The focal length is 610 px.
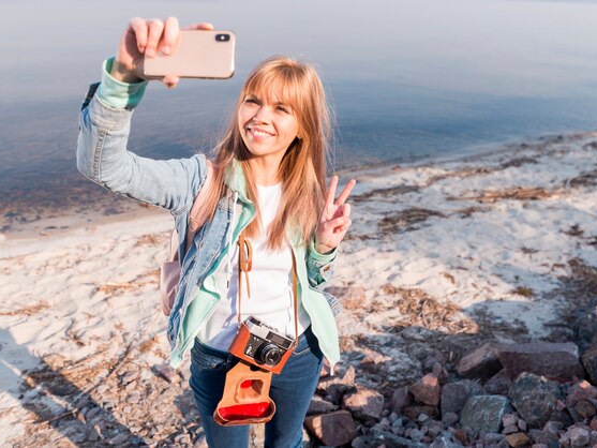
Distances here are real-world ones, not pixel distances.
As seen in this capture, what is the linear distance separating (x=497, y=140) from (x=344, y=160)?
16.9ft

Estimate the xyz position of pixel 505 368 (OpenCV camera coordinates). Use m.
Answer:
(1.55, 1.08, 4.58)

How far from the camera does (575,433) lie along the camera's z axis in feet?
11.6

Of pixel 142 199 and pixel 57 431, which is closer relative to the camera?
pixel 142 199

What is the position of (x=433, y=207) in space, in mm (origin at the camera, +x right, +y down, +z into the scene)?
(2106, -259, 9522)

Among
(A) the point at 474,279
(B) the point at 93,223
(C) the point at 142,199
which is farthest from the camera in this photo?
(B) the point at 93,223

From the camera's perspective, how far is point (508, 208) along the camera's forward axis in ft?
30.3

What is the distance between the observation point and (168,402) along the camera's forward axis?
178 inches

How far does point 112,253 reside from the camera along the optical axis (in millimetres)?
7694

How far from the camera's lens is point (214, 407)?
255 cm

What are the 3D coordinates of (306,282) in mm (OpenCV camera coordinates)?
(30, 236, 2469)

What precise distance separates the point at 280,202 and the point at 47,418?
116 inches

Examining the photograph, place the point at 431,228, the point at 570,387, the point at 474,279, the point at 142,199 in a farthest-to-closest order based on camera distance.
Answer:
1. the point at 431,228
2. the point at 474,279
3. the point at 570,387
4. the point at 142,199

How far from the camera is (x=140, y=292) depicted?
6496 millimetres

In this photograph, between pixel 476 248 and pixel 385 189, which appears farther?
pixel 385 189

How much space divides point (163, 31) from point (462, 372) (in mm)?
3861

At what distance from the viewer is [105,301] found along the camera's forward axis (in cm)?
625

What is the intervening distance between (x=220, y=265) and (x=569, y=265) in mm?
5815

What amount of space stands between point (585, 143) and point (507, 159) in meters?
2.90

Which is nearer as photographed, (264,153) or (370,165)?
(264,153)

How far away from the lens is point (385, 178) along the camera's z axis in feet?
39.7

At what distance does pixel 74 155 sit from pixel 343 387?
9.95 meters

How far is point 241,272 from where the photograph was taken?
2360 millimetres
